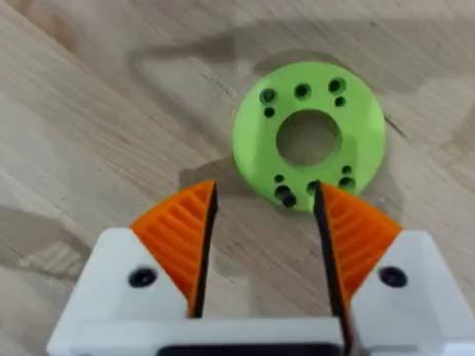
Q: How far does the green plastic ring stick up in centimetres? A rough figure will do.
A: 2 centimeters
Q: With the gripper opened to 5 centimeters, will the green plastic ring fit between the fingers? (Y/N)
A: N
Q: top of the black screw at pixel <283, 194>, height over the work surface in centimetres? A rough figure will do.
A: 2 centimeters
